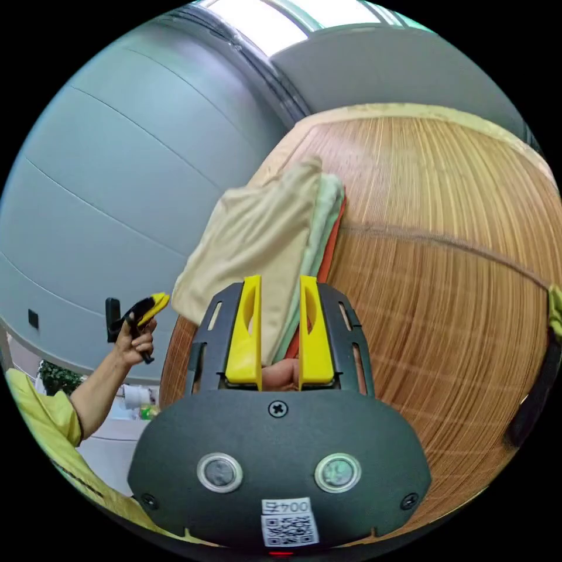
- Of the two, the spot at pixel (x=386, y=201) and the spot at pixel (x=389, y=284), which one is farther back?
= spot at pixel (x=386, y=201)
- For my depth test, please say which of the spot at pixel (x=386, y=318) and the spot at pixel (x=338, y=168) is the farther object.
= spot at pixel (x=338, y=168)
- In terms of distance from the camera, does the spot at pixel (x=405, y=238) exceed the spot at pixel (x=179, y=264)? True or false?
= False.
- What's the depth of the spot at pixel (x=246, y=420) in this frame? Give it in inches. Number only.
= 1.7
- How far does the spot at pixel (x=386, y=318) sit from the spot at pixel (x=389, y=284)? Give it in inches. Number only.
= 1.9
